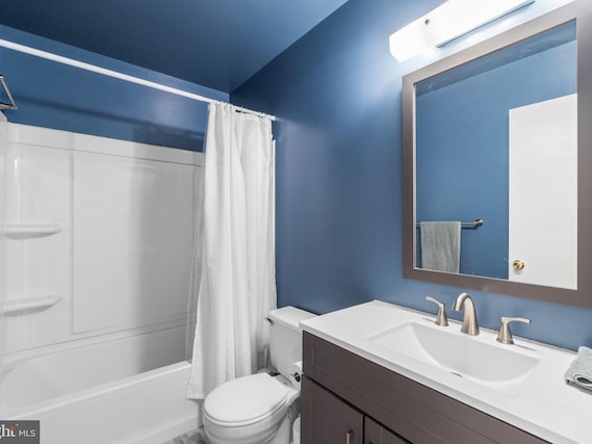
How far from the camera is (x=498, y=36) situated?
1.05 m

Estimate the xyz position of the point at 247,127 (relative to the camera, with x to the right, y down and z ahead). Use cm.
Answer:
(-34, -65, 201)

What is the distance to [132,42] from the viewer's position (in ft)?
6.83

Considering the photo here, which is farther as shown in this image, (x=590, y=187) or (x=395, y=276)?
(x=395, y=276)

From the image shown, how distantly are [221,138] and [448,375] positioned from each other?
1.67 meters

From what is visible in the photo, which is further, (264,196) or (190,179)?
(190,179)

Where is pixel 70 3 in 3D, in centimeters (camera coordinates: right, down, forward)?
(-133, -128, 173)

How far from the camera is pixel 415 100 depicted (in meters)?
1.32

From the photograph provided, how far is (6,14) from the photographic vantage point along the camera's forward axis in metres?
1.83

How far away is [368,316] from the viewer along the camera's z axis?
49.5 inches

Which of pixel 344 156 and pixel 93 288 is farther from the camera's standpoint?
pixel 93 288

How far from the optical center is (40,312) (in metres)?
1.96

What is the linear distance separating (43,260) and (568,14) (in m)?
2.94

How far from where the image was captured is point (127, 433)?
163 centimetres

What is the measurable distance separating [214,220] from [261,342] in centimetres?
93

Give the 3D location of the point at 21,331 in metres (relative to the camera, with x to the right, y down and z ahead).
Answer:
(-1.77, 0.71, 1.91)

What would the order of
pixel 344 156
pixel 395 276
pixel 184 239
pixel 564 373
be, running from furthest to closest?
pixel 184 239 > pixel 344 156 > pixel 395 276 > pixel 564 373

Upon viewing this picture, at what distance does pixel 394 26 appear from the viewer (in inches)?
54.6

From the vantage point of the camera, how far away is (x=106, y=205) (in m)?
2.21

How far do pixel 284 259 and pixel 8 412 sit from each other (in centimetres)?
158

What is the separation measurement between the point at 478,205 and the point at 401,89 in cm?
64

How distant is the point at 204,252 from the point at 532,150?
1.65 metres

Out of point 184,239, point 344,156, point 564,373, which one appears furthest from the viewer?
point 184,239
